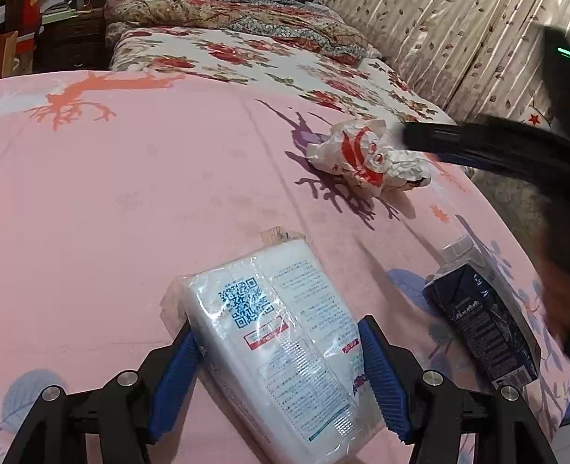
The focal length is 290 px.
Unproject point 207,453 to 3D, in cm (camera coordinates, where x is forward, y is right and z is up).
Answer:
(8.6, -3.1, -8.9)

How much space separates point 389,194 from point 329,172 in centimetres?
8.1

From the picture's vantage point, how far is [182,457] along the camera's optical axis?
8.1cm

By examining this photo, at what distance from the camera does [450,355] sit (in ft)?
0.563

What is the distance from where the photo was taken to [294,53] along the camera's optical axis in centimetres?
105.6

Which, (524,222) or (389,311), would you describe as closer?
(389,311)

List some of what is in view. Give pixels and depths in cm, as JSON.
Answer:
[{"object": "white tissue pack", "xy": [285, 350], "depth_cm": 9.7}, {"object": "dark blue milk carton", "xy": [481, 318], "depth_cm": 16.3}, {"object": "floral quilt", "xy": [271, 59], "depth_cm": 85.4}, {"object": "pink bedsheet", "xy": [81, 230], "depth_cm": 13.1}, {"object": "red-and-white wrapper", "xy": [358, 158], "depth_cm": 22.6}]

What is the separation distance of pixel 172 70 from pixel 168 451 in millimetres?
644

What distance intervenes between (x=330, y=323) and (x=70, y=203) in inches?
6.46

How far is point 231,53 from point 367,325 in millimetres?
908

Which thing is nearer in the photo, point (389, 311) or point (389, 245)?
point (389, 311)

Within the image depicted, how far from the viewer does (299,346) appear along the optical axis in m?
0.100

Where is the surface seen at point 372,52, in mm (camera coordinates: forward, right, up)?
(1365, 508, 1057)

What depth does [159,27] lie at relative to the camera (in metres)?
0.830

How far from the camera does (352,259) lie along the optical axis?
19.6 cm

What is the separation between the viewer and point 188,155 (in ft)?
0.691

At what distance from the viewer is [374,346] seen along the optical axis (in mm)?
94
